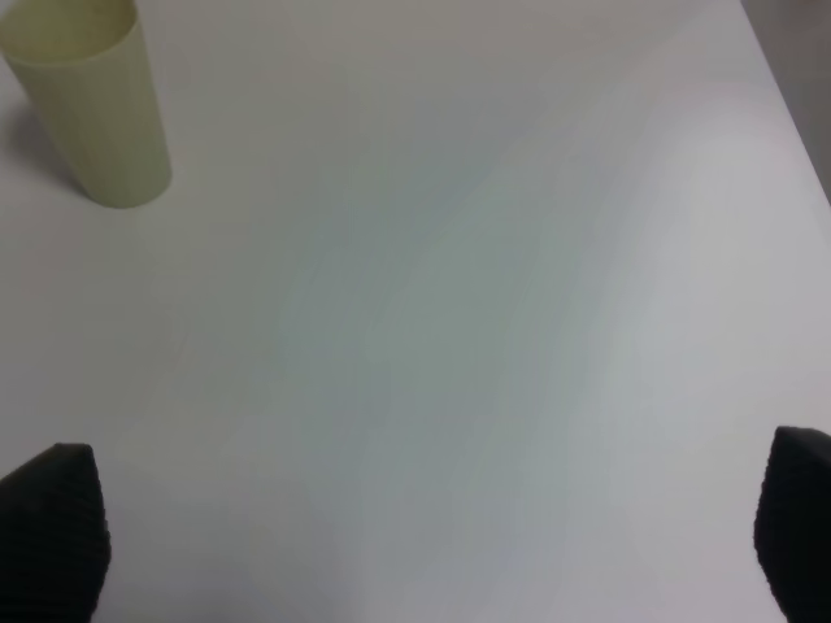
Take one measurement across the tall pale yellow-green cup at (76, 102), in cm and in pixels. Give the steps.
Real size ≈ 5.8 cm
Edge pixels: (36, 111), (151, 87)
Size in the image = √((151 − 36)² + (111 − 87)²) = 117 px
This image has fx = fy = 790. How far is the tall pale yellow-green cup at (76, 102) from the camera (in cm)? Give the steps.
Depth = focal length × real size ÷ size in the image = 790 × 5.8 ÷ 117 = 39.2 cm
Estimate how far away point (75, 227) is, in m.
0.463
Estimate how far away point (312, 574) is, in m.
0.351
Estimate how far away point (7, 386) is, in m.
0.395
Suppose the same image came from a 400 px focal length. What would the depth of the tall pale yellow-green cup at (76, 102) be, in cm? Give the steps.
Depth = focal length × real size ÷ size in the image = 400 × 5.8 ÷ 117 = 19.8 cm
